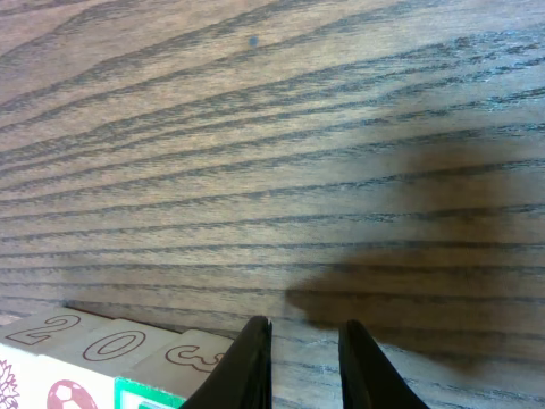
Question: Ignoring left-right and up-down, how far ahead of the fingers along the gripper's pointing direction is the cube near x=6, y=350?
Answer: 0.4 inches.

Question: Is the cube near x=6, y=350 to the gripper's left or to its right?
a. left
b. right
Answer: a

